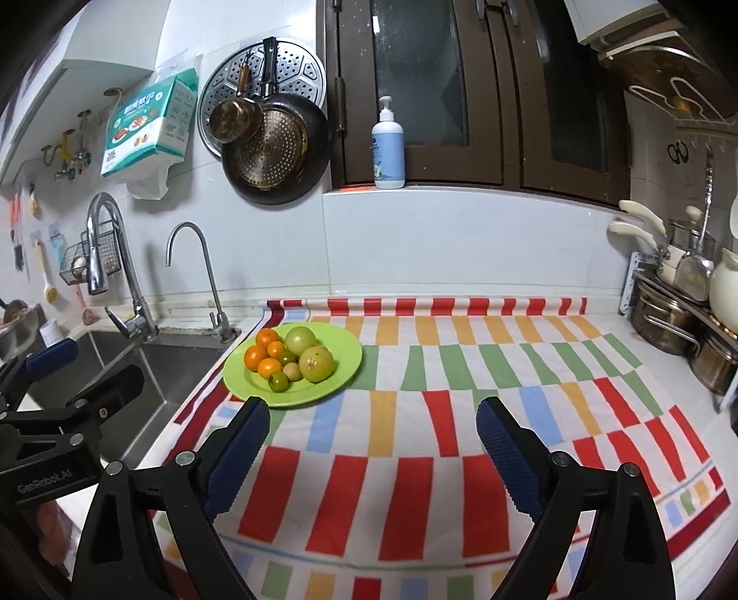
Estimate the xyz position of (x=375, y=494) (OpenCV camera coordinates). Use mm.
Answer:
(2, 170, 236)

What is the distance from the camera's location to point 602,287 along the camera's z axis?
1.718ft

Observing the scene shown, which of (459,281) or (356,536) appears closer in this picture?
(356,536)

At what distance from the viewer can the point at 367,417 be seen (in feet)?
1.085

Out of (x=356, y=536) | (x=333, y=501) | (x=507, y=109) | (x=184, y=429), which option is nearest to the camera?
(x=356, y=536)

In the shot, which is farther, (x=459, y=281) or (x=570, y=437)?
(x=459, y=281)

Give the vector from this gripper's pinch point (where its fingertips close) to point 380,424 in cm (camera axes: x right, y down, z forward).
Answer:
(0.7, 9.0, 19.1)

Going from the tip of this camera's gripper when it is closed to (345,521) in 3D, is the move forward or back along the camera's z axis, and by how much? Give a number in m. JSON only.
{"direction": "forward", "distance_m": 0.079}

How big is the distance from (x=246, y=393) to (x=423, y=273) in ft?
1.288

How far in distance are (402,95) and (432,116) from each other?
0.256 feet

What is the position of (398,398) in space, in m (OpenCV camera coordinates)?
(0.032, 0.105, 0.361)

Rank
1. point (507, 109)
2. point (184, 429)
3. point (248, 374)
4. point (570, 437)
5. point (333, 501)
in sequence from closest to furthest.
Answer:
point (333, 501)
point (570, 437)
point (184, 429)
point (248, 374)
point (507, 109)

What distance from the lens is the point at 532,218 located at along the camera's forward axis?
48.1cm

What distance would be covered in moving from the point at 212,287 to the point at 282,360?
239mm

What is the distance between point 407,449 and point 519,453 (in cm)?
23.6

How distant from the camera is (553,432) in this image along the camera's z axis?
10.77 inches

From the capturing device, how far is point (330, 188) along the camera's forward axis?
0.540 m

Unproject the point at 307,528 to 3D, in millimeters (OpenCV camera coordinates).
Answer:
(-60, 190, 200)

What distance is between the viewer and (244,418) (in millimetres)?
89

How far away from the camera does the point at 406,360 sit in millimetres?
437

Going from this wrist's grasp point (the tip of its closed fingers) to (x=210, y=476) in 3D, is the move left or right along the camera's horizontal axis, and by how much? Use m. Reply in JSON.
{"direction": "left", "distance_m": 0.047}

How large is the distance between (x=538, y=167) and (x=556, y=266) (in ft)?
0.738

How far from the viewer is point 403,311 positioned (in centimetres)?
56.8

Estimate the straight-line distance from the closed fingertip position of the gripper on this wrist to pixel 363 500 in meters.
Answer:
0.170

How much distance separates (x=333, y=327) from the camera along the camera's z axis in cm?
50.1

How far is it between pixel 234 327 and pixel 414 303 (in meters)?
0.389

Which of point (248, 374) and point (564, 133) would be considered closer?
point (248, 374)
